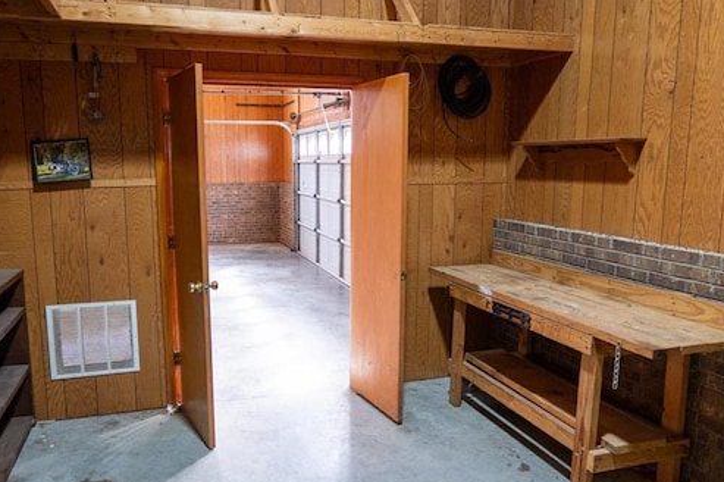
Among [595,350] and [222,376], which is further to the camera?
[222,376]

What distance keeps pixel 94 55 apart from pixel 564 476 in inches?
133

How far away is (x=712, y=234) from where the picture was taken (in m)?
2.66

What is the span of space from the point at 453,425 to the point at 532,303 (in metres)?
1.01

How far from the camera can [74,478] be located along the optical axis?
2.76 m

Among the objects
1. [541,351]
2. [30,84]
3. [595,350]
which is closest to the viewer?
[595,350]

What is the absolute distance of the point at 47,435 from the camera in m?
3.16

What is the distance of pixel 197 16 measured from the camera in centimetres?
274

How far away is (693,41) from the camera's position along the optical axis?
8.98 ft

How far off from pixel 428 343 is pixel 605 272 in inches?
53.8

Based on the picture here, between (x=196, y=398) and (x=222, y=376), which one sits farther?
(x=222, y=376)

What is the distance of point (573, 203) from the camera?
352cm

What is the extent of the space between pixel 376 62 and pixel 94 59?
173 centimetres

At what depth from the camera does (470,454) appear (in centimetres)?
313

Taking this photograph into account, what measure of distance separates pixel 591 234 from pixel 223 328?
347 centimetres

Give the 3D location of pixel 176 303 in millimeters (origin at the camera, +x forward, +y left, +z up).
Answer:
(3525, 1176, -396)

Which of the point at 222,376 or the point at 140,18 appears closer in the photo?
the point at 140,18

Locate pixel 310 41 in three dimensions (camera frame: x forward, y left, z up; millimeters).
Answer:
(3395, 313, 1196)

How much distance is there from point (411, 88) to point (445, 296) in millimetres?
1459

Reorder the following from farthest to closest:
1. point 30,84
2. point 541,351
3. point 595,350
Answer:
point 541,351, point 30,84, point 595,350

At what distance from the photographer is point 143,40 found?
10.2ft

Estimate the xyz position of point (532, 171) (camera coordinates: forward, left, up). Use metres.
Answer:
(3.88, -1.13, 0.47)

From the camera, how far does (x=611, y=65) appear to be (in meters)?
3.22
